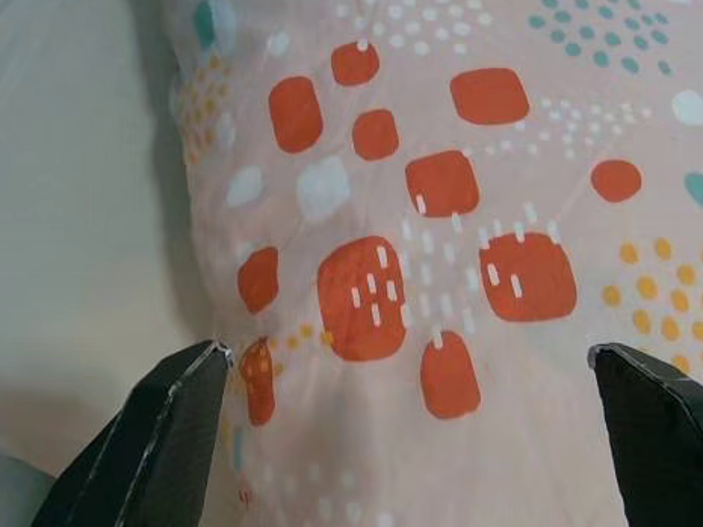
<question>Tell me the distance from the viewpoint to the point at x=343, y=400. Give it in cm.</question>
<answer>The depth is 21.3 centimetres.</answer>
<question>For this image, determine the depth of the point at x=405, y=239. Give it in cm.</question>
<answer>Roughly 22.7 centimetres from the viewpoint.</answer>
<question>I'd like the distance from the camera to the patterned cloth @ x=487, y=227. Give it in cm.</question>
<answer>Roughly 22.6 centimetres from the viewpoint.</answer>
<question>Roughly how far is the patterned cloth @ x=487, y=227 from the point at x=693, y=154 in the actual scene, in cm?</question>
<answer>approx 9.3 centimetres</answer>
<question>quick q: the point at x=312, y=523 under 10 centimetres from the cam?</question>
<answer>no</answer>
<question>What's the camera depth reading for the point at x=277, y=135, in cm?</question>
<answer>About 26.3 centimetres.</answer>
